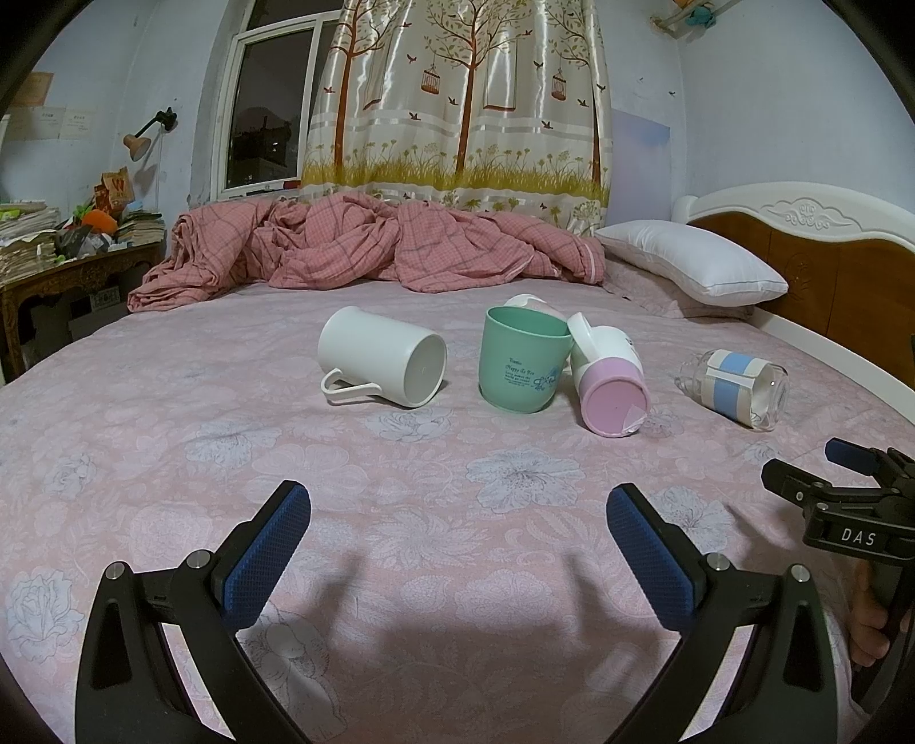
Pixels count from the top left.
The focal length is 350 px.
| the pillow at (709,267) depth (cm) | 67.8 |
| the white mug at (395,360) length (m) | 0.130 |
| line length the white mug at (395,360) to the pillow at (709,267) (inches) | 32.8 |
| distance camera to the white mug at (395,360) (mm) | 300 |
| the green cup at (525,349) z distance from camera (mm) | 309 |
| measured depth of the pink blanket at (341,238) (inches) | 34.9 |
